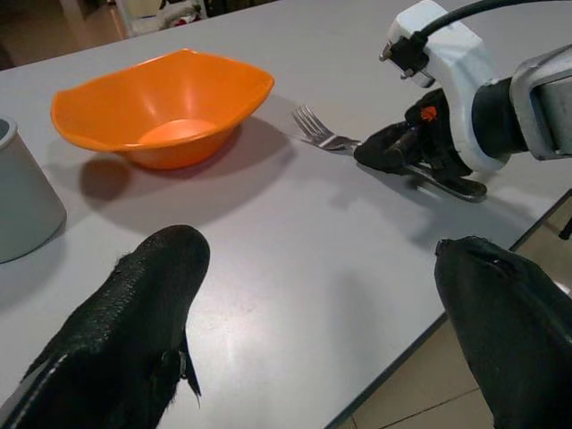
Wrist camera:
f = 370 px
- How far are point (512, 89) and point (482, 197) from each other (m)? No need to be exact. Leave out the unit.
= 0.10
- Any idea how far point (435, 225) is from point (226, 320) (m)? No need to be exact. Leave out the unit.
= 0.15
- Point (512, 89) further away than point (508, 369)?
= Yes
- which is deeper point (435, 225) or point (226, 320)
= point (435, 225)
